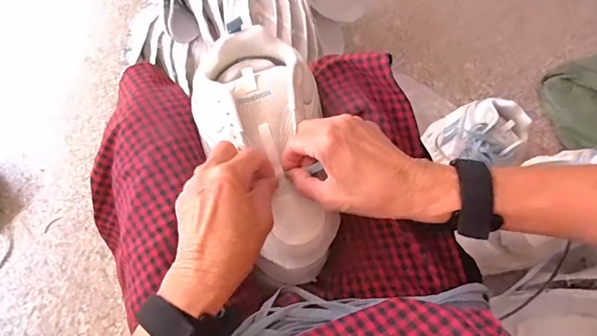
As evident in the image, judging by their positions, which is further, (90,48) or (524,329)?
(90,48)

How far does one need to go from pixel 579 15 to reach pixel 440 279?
4.426 ft

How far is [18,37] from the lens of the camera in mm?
1156

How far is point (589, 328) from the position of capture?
0.694 metres

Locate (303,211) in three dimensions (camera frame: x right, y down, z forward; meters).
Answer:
(0.004, 0.043, 0.398)

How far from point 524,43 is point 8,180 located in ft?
4.395

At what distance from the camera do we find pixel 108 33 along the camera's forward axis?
1.137 m

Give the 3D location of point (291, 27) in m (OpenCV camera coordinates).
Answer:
(-0.016, -0.267, 0.745)

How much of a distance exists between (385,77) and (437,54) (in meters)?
0.784

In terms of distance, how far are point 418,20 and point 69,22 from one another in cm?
106.0

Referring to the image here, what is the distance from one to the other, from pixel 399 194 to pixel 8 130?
1062 mm

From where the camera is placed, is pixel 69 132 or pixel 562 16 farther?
pixel 562 16

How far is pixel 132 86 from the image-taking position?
42.8 centimetres

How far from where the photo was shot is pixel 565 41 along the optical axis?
1.124 metres

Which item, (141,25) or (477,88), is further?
(477,88)

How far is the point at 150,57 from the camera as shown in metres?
0.818

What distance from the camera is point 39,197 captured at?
2.751ft

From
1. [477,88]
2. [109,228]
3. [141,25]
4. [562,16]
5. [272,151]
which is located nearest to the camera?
[272,151]

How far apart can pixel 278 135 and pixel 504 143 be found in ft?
1.775

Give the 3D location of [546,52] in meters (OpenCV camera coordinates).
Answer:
(0.650, -0.306, 1.084)

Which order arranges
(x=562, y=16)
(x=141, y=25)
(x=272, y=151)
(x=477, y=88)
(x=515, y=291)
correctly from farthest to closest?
1. (x=562, y=16)
2. (x=477, y=88)
3. (x=141, y=25)
4. (x=515, y=291)
5. (x=272, y=151)

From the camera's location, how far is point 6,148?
36.95 inches

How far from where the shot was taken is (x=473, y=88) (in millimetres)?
1029
